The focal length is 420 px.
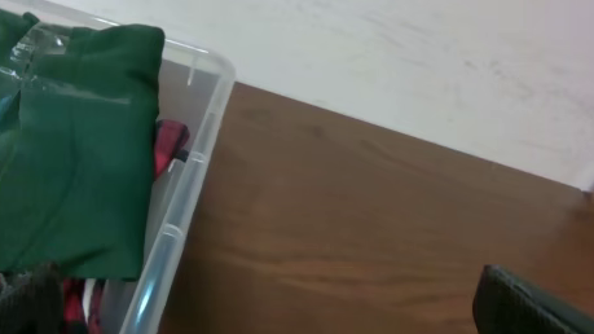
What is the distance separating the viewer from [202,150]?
20.3 cm

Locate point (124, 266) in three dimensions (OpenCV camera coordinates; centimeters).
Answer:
(-6.1, 3.5, 14.6)

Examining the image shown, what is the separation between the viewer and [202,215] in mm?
360

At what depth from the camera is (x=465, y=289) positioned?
0.402 m

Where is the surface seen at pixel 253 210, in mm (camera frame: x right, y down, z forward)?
(-41, 40, 389)

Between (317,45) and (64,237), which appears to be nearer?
(64,237)

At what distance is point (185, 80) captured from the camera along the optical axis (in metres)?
0.302

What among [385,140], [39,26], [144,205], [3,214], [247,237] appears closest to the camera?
[3,214]

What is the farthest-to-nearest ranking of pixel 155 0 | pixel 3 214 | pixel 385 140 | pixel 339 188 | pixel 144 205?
pixel 385 140
pixel 155 0
pixel 339 188
pixel 144 205
pixel 3 214

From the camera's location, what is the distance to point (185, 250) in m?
0.323

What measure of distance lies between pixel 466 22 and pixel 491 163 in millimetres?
230

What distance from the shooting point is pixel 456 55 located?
57.3 cm

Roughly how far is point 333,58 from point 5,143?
476 millimetres

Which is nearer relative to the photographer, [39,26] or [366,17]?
[39,26]

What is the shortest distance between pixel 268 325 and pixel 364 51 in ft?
1.299

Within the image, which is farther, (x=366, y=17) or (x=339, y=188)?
(x=366, y=17)

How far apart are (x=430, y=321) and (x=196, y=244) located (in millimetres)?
199

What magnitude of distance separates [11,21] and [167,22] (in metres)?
0.365

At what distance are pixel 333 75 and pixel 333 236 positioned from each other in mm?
269

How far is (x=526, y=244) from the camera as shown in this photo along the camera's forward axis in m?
0.506

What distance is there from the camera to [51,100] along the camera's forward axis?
173 mm

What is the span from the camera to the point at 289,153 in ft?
1.615

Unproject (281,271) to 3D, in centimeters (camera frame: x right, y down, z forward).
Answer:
(-1.3, 8.3, 34.0)
